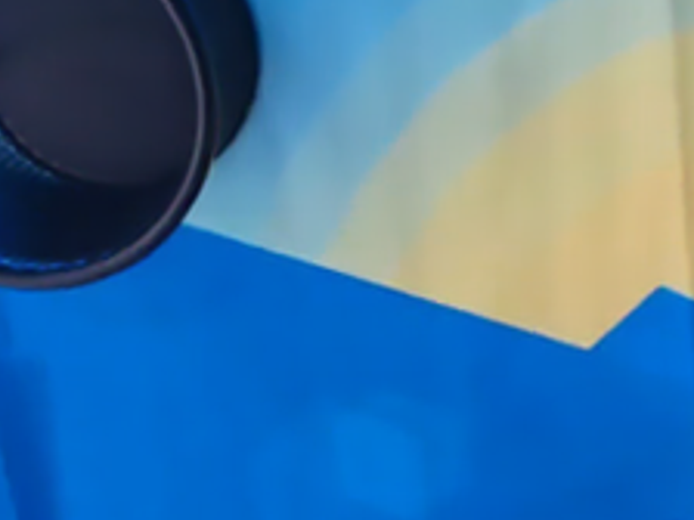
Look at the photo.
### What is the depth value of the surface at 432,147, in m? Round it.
0.42 meters

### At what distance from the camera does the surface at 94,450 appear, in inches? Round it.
18 inches

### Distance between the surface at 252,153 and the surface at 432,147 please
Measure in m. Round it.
0.05 meters

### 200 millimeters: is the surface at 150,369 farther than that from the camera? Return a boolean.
true

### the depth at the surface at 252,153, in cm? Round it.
42 centimeters

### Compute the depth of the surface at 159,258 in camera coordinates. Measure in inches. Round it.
17 inches

